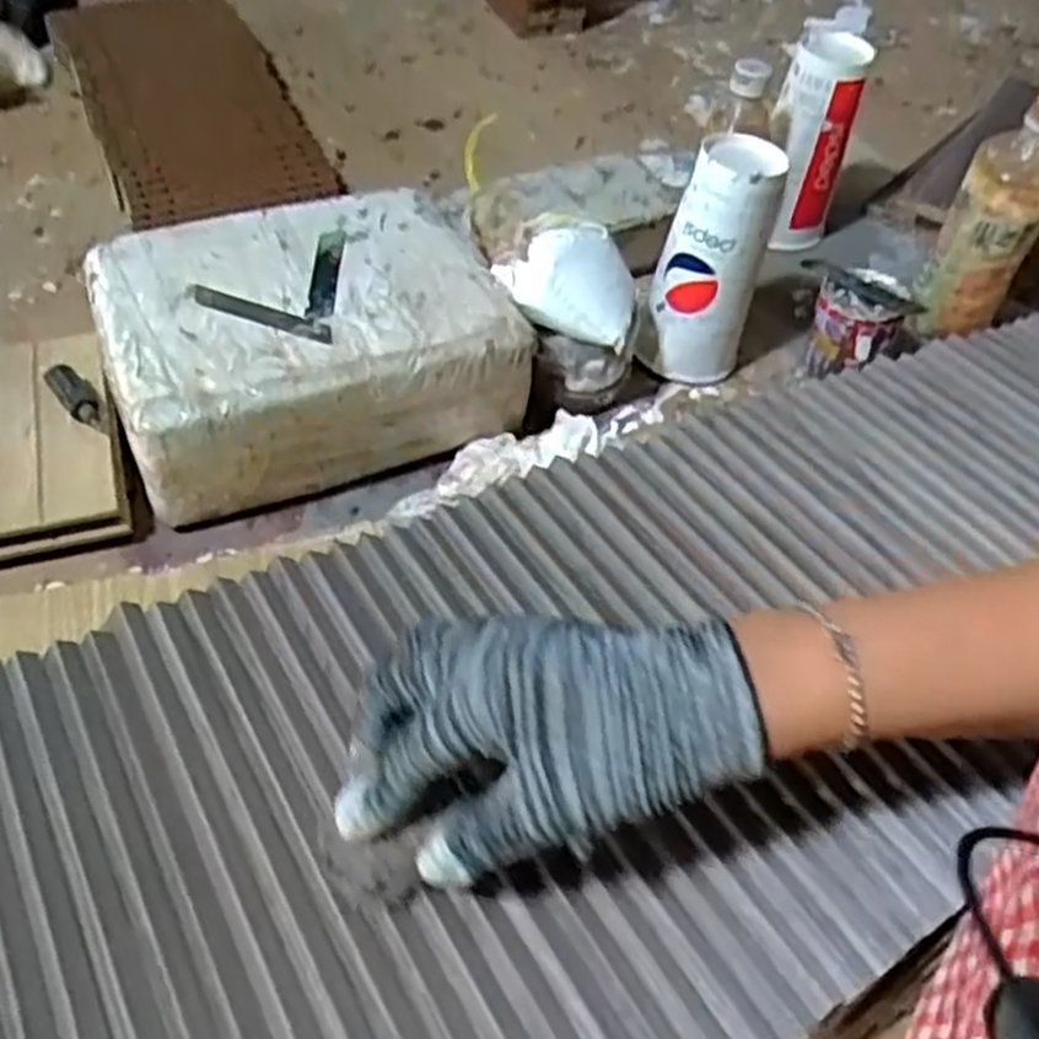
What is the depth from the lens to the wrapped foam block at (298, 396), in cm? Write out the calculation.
Edge pixels: (124, 431), (531, 324)
Actual size parallel to the image plane ≈ 29.7 cm
Apparent size = √((531 − 124)² + (431 − 324)²) = 421 px
Focal length ≈ 960 px
Depth = focal length × actual size ÷ apparent size = 960 × 29.7 ÷ 421 = 67.7 cm
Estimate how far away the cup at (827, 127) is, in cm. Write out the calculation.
Edge pixels: (841, 30), (776, 250)
Actual size parallel to the image plane ≈ 20.3 cm
Apparent size = √((841 − 776)² + (250 − 30)²) = 229 px
Depth = focal length × actual size ÷ apparent size = 960 × 20.3 ÷ 229 = 85.1 cm
